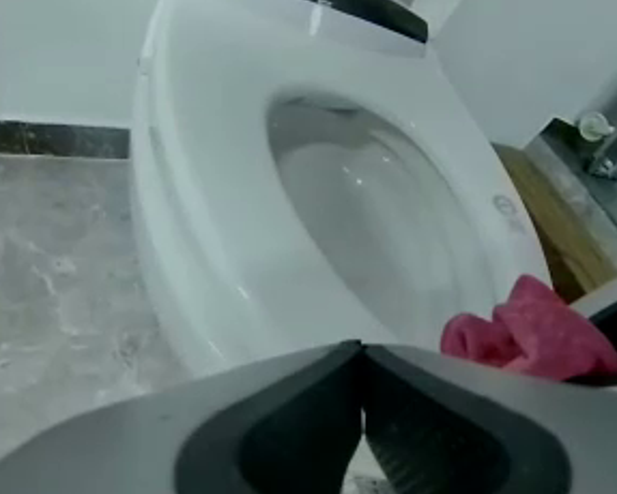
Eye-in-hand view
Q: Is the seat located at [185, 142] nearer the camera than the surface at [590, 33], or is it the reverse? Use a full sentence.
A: Of the seat located at [185, 142] and the surface at [590, 33], the one in front from the camera's view is the seat located at [185, 142].
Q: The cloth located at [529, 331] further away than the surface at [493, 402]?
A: Yes.
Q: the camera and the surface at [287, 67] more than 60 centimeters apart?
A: No.
